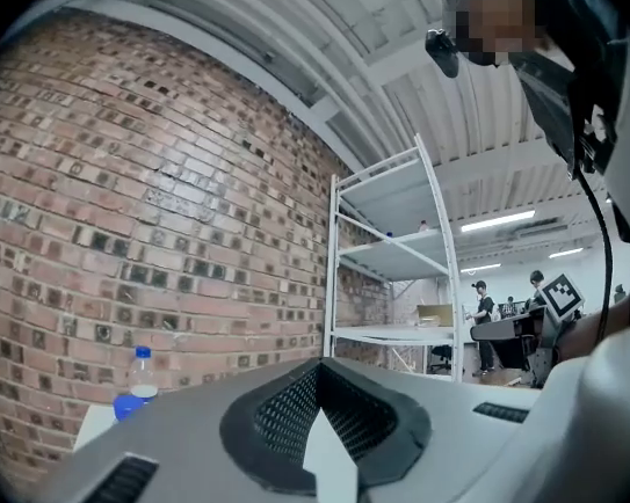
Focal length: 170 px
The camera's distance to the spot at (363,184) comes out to 1046 millimetres.
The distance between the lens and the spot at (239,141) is 731 millimetres.
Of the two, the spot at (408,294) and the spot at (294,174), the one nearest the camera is the spot at (294,174).
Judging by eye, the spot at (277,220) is 815 millimetres from the camera.
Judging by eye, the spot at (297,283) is 821 millimetres from the camera.
